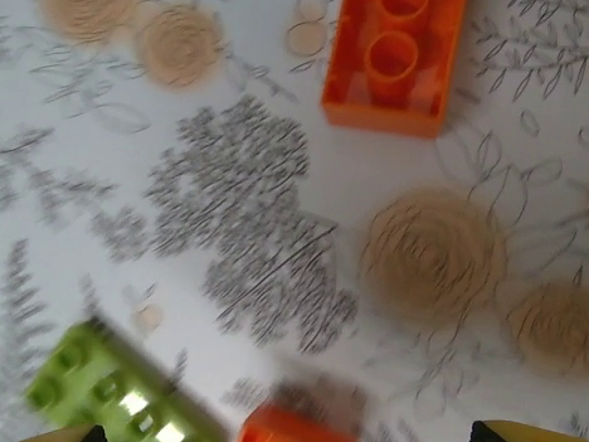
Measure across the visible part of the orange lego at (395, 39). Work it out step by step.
Actual size ≈ 3.1 cm
Endpoints: (337, 28), (454, 51)
Size in the image = √((454 − 337)² + (51 − 28)²) = 119 px
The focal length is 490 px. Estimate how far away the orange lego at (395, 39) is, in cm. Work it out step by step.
Distance = focal length × actual size ÷ size in the image = 490 × 3.1 ÷ 119 = 12.8 cm
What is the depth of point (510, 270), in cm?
13.9
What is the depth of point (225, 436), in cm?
15.6
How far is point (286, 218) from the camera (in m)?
0.153
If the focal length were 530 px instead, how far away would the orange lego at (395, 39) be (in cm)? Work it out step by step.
Distance = focal length × actual size ÷ size in the image = 530 × 3.1 ÷ 119 = 13.8 cm
